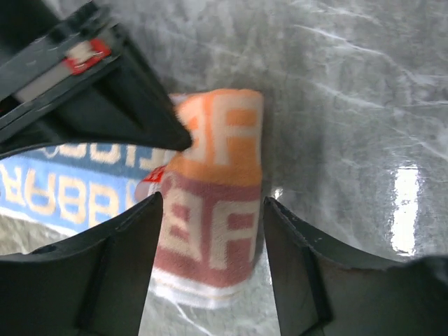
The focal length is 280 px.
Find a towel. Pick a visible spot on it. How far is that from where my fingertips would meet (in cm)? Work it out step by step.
Where the fingertips would meet: at (212, 202), depth ≈ 14.9 cm
Towel: at (208, 185), depth ≈ 16.5 cm
Ahead = object depth − fingertip depth = 16.5 − 14.9 = 1.6 cm
Right of the fingertips ≈ -0.3 cm
Down from the fingertips ≈ -0.8 cm
Straight-line distance = √(ahead² + right² + down²) = √(1.6² + (-0.3)² + (-0.8)²) = 1.8 cm
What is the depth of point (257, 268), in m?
0.198
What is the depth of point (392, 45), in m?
0.155
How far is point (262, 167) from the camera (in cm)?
19.0
